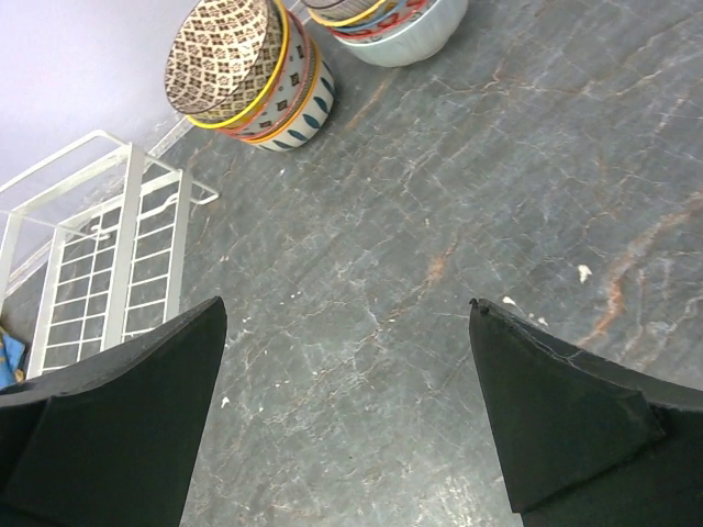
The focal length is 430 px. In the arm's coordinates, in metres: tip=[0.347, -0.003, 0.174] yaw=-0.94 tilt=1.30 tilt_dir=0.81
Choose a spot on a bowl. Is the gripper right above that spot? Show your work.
Bowl: pixel (411, 44)
Spot straight below the gripper: (484, 363)
Gap right in the picture ≈ -0.012 m
Gap up in the picture ≈ 0.228 m
Picture right, in the arm's axes = (cos(yaw), sin(yaw)) = (cos(-0.94), sin(-0.94)) = (0.590, -0.808)
Picture up, in the arm's axes = (-sin(yaw), cos(yaw)) = (0.808, 0.590)
Move = gap right · picture right + gap up · picture up = -0.012 · (0.590, -0.808) + 0.228 · (0.808, 0.590) = (0.177, 0.144) m
Goal = tip + move = (0.347, -0.003) + (0.177, 0.144) = (0.524, 0.141) m
Length of the move = √(0.177² + 0.144²) = 0.228 m
Lined up (within 0.02 m)? 0.228 ≥ 0.02, so no
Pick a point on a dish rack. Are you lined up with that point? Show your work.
Dish rack: pixel (118, 251)
Spot straight below the gripper: (484, 363)
Gap right in the picture ≈ -0.258 m
Gap up in the picture ≈ 0.097 m
Picture right, in the arm's axes = (cos(yaw), sin(yaw)) = (cos(-0.94), sin(-0.94)) = (0.590, -0.808)
Picture up, in the arm's axes = (-sin(yaw), cos(yaw)) = (0.808, 0.590)
Move = gap right · picture right + gap up · picture up = -0.258 · (0.590, -0.808) + 0.097 · (0.808, 0.590) = (-0.074, 0.266) m
Goal = tip + move = (0.347, -0.003) + (-0.074, 0.266) = (0.273, 0.263) m
Length of the move = √((-0.074)² + 0.266²) = 0.276 m
Lined up (within 0.02 m)? 0.276 ≥ 0.02, so no
